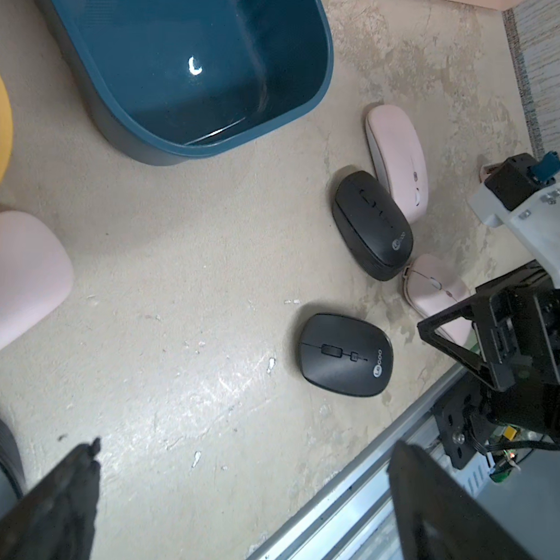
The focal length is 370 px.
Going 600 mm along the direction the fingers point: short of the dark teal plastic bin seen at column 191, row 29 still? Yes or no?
No
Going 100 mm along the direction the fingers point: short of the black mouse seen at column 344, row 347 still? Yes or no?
Yes
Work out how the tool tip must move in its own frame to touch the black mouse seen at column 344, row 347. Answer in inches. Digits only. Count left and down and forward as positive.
-2.8, 4.1, 6.6
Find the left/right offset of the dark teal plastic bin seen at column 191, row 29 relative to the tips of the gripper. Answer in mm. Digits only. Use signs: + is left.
45
